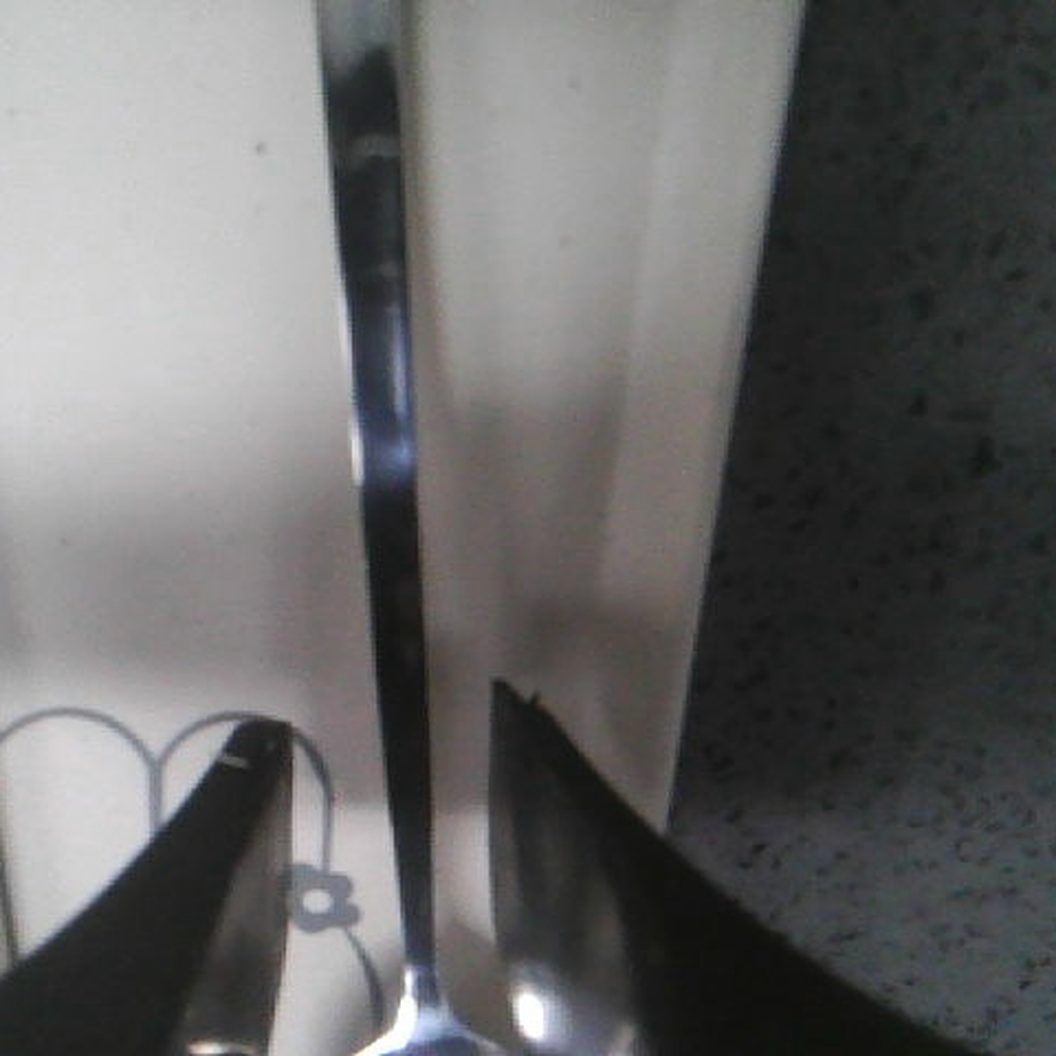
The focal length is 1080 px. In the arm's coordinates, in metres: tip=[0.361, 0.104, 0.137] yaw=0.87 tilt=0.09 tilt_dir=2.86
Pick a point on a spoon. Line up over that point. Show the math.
Spoon: at (394, 617)
Spot straight below the gripper: (407, 709)
Offset right in the image ≈ -0.002 m
Offset up in the image ≈ 0.013 m
Image right, in the arm's axes = (cos(yaw), sin(yaw)) = (cos(0.87), sin(0.87)) = (0.645, 0.764)
Image up, in the arm's axes = (-sin(yaw), cos(yaw)) = (-0.764, 0.645)
Move = offset right × image right + offset up × image up = -0.002 × (0.645, 0.764) + 0.013 × (-0.764, 0.645) = (-0.011, 0.007) m
Goal = tip + move = (0.361, 0.104) + (-0.011, 0.007) = (0.350, 0.111) m
Distance to move = √((-0.011)² + 0.007²) = 0.013 m
Lined up before moving (within 0.02 m)? 0.013 < 0.02, so yes
